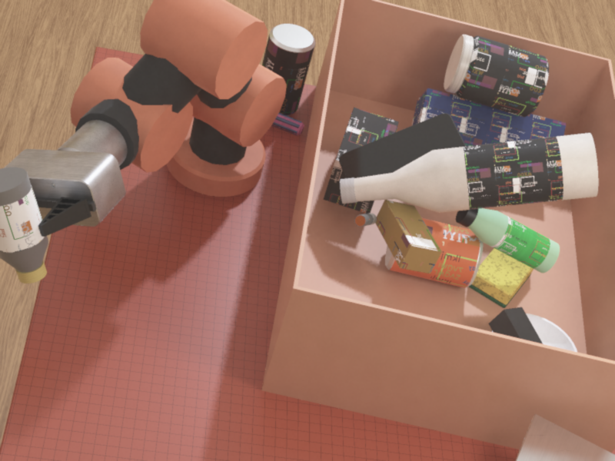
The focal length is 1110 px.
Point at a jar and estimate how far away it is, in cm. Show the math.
Position in the image: (496, 74)
Edges: (449, 60), (543, 89)
Apparent size = √((543 − 449)² + (89 − 60)²) = 98 px
True size ≈ 13.7 cm
Distance from the camera = focal length × true size / apparent size = 1110 × 13.7 / 98 = 155.2 cm
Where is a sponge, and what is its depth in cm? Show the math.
Position in the image: (500, 277)
Edges: (480, 265), (519, 289)
Apparent size = √((519 − 480)² + (289 − 265)²) = 46 px
True size ≈ 5.8 cm
Distance from the camera = focal length × true size / apparent size = 1110 × 5.8 / 46 = 140.0 cm
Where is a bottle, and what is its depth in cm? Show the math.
Position in the image: (487, 175)
Edges: (340, 191), (596, 164)
Apparent size = √((596 − 340)² + (191 − 164)²) = 257 px
True size ≈ 30.1 cm
Distance from the camera = focal length × true size / apparent size = 1110 × 30.1 / 257 = 130.0 cm
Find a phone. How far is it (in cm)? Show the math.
Position in the image: (401, 147)
Edges: (342, 169), (457, 128)
Apparent size = √((457 − 342)² + (169 − 128)²) = 122 px
True size ≈ 15.5 cm
Distance from the camera = focal length × true size / apparent size = 1110 × 15.5 / 122 = 141.0 cm
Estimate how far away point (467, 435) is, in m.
1.254
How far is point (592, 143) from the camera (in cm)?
128.5
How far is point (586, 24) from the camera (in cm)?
349.5
